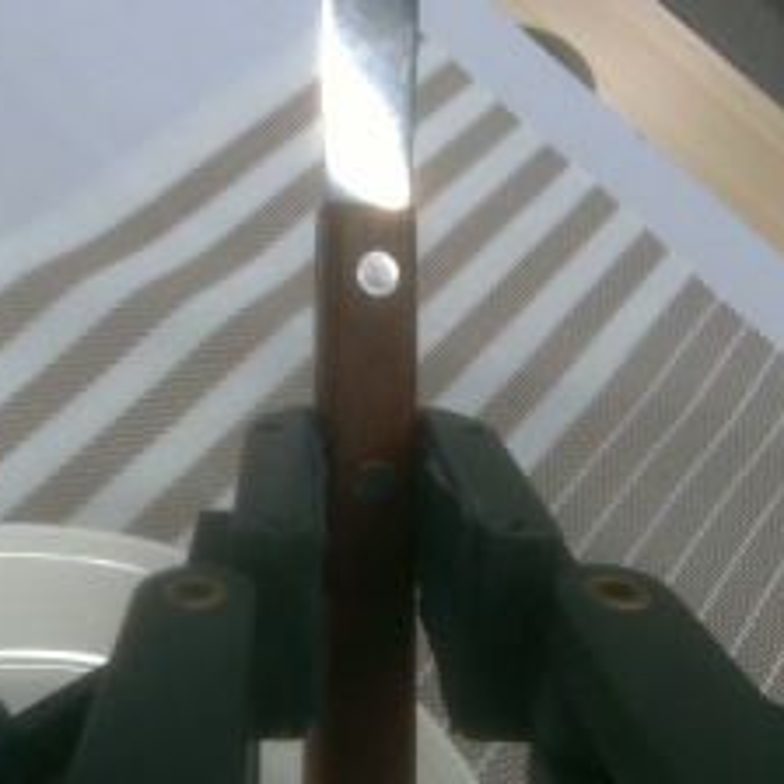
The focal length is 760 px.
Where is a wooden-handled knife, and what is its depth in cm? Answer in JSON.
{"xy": [362, 334], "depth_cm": 8.6}
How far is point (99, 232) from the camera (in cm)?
22.1
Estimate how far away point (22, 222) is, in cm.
21.7
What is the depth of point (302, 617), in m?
0.071
